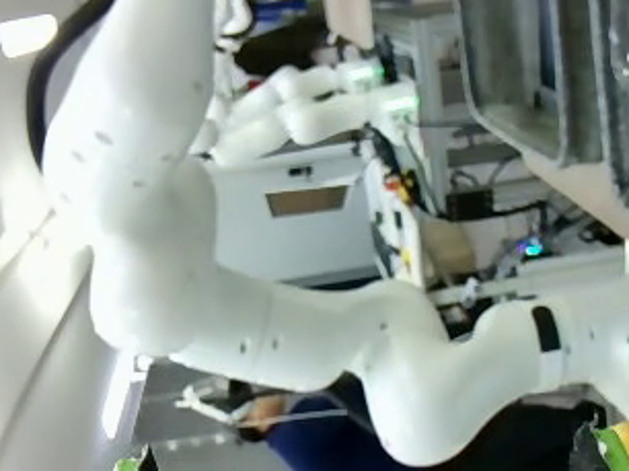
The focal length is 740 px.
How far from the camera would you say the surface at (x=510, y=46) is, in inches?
Approximately 32.1 in.
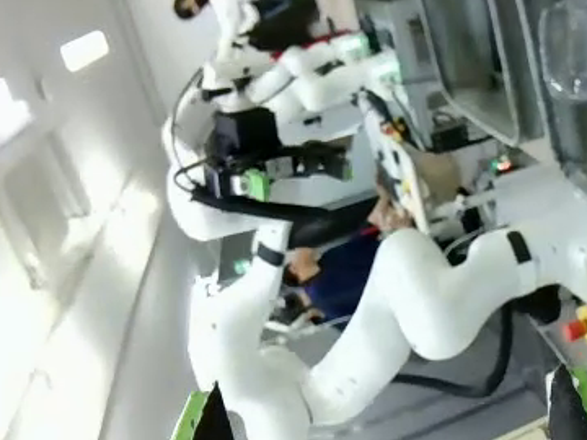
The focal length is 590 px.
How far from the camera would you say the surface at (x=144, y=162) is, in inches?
Approximately 191.3 in.
